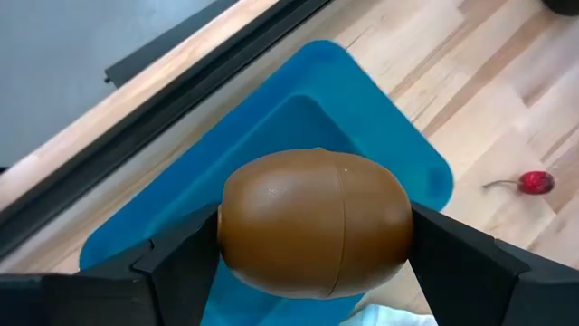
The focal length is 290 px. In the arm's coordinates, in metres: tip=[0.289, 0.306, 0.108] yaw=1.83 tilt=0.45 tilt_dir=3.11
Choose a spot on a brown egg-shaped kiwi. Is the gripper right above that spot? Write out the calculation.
Brown egg-shaped kiwi: at (315, 222)
Going straight down, the gripper lands at: (318, 216)
Gap right in the picture: about -0.007 m
Gap up in the picture: about 0.002 m
Picture right, in the arm's axes = (cos(yaw), sin(yaw)) = (cos(1.83), sin(1.83)) = (-0.256, 0.967)
Picture up, in the arm's axes = (-sin(yaw), cos(yaw)) = (-0.967, -0.256)
Move = gap right * picture right + gap up * picture up = -0.007 * (-0.256, 0.967) + 0.002 * (-0.967, -0.256) = (0.000, -0.007) m
Target = tip + move = (0.289, 0.306) + (0.000, -0.007) = (0.289, 0.299) m
Length of the move = sqrt(0.000^2 + (-0.007)^2) = 0.007 m
Lined up (within 0.02 m)? 0.007 < 0.02, so yes
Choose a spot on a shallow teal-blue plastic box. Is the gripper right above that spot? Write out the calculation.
Shallow teal-blue plastic box: at (363, 118)
Going straight down, the gripper lands at: (318, 216)
Gap right in the picture: about 0.052 m
Gap up in the picture: about 0.060 m
Picture right, in the arm's axes = (cos(yaw), sin(yaw)) = (cos(1.83), sin(1.83)) = (-0.256, 0.967)
Picture up, in the arm's axes = (-sin(yaw), cos(yaw)) = (-0.967, -0.256)
Move = gap right * picture right + gap up * picture up = 0.052 * (-0.256, 0.967) + 0.060 * (-0.967, -0.256) = (-0.071, 0.035) m
Target = tip + move = (0.289, 0.306) + (-0.071, 0.035) = (0.218, 0.341) m
Length of the move = sqrt((-0.071)^2 + 0.035^2) = 0.079 m
Lined up (within 0.02 m)? 0.079 >= 0.02, so no
